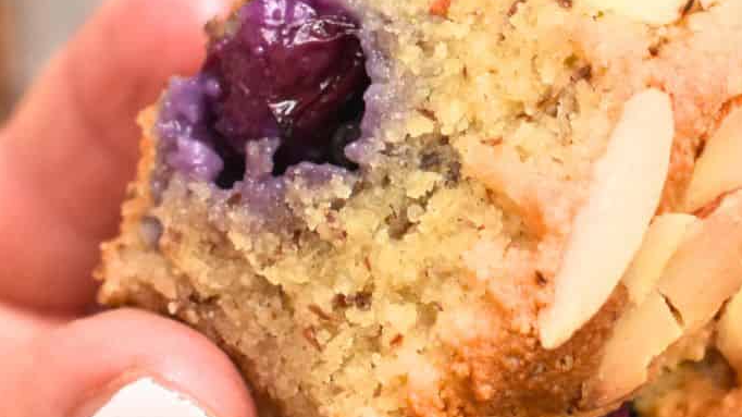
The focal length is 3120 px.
Quick one: depth of the spot at <690, 83>, in inches? Digits only. 8.3
Distance between the spot at <527, 188> and the spot at <690, 83> please
Use inches. Digits only. 0.5
Depth to the blueberry muffin @ <521, 205>, please. Use inches. Digits only. 8.2
